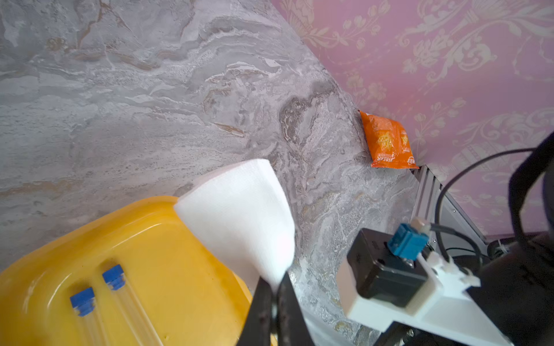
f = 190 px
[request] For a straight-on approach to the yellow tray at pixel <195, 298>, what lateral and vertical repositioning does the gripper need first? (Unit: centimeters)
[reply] Left by 9.2 cm; down by 13.8 cm.
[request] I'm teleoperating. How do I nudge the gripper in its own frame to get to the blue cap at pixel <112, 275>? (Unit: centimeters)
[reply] Left by 16.1 cm; down by 8.7 cm; forward by 6.6 cm.
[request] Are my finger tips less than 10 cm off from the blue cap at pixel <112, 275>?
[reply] No.
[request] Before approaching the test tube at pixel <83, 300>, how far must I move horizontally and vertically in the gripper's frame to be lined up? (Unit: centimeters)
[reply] Left by 17.8 cm; down by 9.5 cm.
